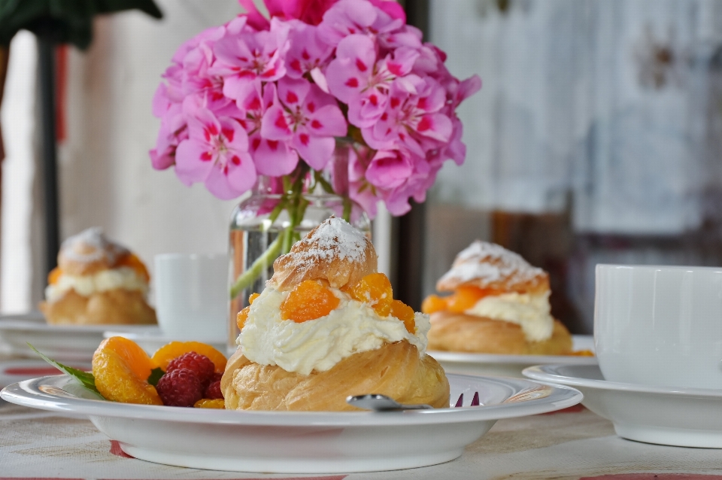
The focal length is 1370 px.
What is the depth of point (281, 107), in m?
0.659
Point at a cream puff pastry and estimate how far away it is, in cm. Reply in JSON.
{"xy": [329, 332], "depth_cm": 52.0}
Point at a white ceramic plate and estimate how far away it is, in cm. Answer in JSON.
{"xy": [509, 360], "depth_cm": 67.7}
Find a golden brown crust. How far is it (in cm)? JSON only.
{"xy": [338, 381], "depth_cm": 51.0}
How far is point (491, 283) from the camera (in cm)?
78.0
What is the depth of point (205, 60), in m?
0.672
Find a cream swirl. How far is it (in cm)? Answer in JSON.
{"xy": [320, 334], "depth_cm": 51.8}
